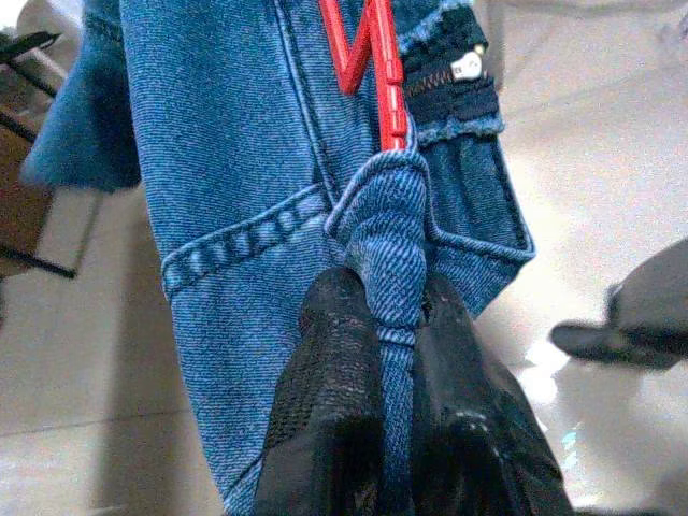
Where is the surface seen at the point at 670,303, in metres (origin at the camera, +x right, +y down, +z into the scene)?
(0.296, 0.042, 0.394)

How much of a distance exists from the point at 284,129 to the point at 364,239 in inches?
2.38

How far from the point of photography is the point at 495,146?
0.12 m

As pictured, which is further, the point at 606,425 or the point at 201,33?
the point at 606,425

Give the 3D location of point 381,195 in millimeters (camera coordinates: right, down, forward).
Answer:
(6, -12, 82)

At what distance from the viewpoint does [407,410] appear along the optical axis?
0.228ft

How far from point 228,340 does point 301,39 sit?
9.1 centimetres

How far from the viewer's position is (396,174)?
81 millimetres

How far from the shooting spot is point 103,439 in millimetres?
944

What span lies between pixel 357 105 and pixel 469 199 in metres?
0.04

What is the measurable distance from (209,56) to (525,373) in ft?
2.45

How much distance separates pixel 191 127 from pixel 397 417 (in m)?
0.10

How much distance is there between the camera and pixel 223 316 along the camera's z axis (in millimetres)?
111

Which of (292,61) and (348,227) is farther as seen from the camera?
(292,61)

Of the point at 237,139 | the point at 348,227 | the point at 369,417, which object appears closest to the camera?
the point at 369,417

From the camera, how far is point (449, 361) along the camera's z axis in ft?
0.21

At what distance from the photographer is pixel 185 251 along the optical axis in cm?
11.3

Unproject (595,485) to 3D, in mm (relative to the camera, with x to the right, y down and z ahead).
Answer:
(375, 344, 651)

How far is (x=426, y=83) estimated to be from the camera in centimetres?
12.1

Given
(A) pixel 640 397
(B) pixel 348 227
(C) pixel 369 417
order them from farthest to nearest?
(A) pixel 640 397 → (B) pixel 348 227 → (C) pixel 369 417

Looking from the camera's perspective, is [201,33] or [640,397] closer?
[201,33]

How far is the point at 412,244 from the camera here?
0.08 metres
